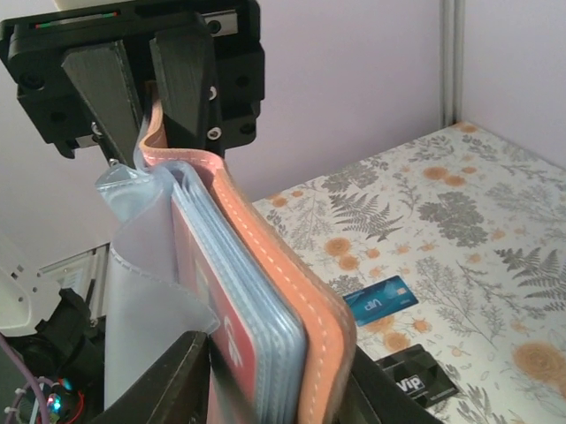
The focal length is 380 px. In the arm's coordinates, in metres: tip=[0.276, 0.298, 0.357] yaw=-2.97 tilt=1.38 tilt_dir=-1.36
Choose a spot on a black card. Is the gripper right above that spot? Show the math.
Black card: at (411, 367)
Where the gripper would land: (268, 350)
Offset right in the image ≈ 0.080 m
Offset up in the image ≈ 0.185 m (measured parallel to the ground, though from here the point appears below the landing spot)
Image right, in the arm's axes = (cos(yaw), sin(yaw)) = (cos(-2.97), sin(-2.97)) = (-0.985, -0.171)
Image up, in the arm's axes = (-sin(yaw), cos(yaw)) = (0.171, -0.985)
Move = offset right × image right + offset up × image up = 0.080 × (-0.985, -0.171) + 0.185 × (0.171, -0.985) = (-0.047, -0.196) m
New position = tip + move = (0.276, 0.298) + (-0.047, -0.196) = (0.229, 0.102) m
Length of the move = √((-0.047)² + (-0.196)²) = 0.202 m
Lined up (within 0.02 m)? 0.202 ≥ 0.02, so no
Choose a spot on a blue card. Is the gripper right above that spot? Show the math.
Blue card: at (385, 298)
Where the gripper would land: (268, 350)
Offset right in the image ≈ 0.075 m
Offset up in the image ≈ 0.285 m
Image right, in the arm's axes = (cos(yaw), sin(yaw)) = (cos(-2.97), sin(-2.97)) = (-0.985, -0.171)
Image up, in the arm's axes = (-sin(yaw), cos(yaw)) = (0.171, -0.985)
Move = offset right × image right + offset up × image up = 0.075 × (-0.985, -0.171) + 0.285 × (0.171, -0.985) = (-0.025, -0.294) m
New position = tip + move = (0.276, 0.298) + (-0.025, -0.294) = (0.251, 0.004) m
Length of the move = √((-0.025)² + (-0.294)²) = 0.295 m
Lined up (within 0.02 m)? 0.295 ≥ 0.02, so no
